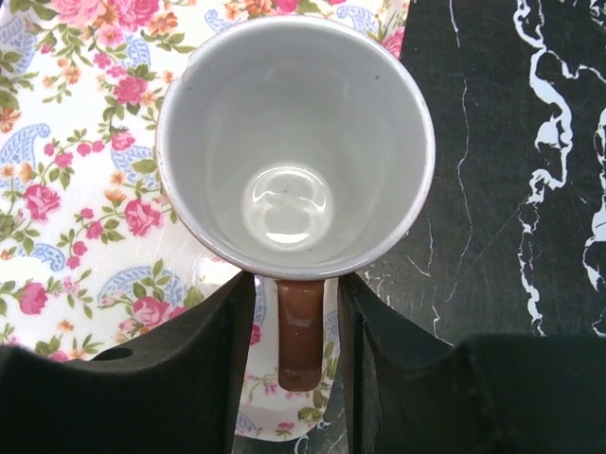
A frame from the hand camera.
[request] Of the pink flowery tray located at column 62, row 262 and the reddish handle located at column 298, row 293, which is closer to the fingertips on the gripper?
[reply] the reddish handle
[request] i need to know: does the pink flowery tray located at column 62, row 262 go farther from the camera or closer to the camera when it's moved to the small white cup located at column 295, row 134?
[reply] closer
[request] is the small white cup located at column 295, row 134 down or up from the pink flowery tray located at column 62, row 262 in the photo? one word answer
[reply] up
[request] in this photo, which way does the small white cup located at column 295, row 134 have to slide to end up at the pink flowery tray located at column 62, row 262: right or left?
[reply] left
